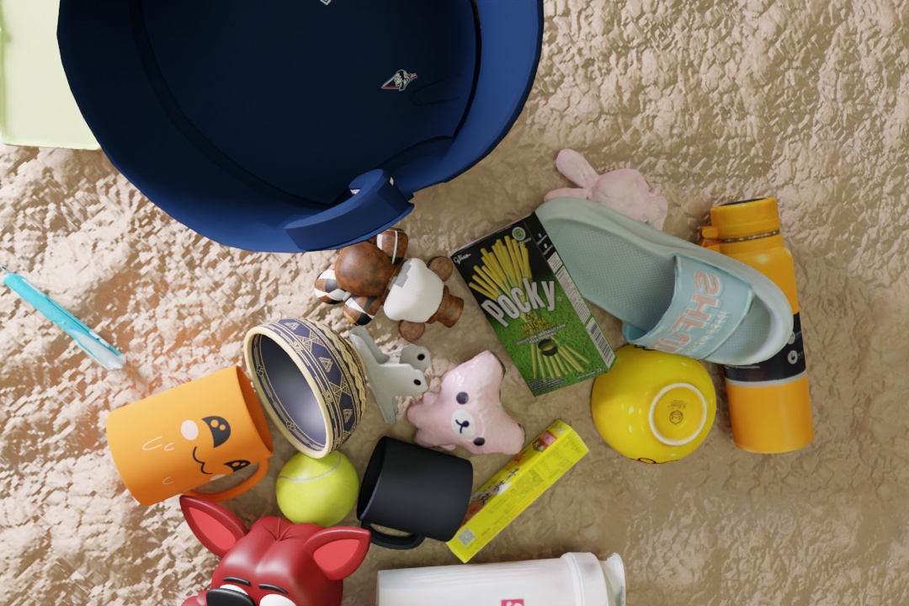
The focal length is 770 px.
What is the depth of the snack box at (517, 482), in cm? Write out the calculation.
Endpoints: (448, 547), (575, 432)
True size ≈ 15.4 cm
Apparent size = √((575 − 448)² + (547 − 432)²) = 171 px
Distance from the camera = focal length × true size / apparent size = 770 × 15.4 / 171 = 69.3 cm
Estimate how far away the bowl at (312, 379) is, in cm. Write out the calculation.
Endpoints: (306, 318), (306, 455)
True size ≈ 10.8 cm
Apparent size = 455 − 318 = 137 px
Distance from the camera = focal length × true size / apparent size = 770 × 10.8 / 137 = 60.7 cm
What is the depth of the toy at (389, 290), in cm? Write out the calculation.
Endpoints: (338, 251), (457, 321)
True size ≈ 11.5 cm
Apparent size = √((457 − 338)² + (321 − 251)²) = 138 px
Distance from the camera = focal length × true size / apparent size = 770 × 11.5 / 138 = 64.2 cm
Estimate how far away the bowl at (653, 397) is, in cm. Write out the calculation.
Endpoints: (589, 403), (716, 403)
True size ≈ 11.7 cm
Apparent size = 716 − 589 = 127 px
Distance from the camera = focal length × true size / apparent size = 770 × 11.7 / 127 = 70.9 cm
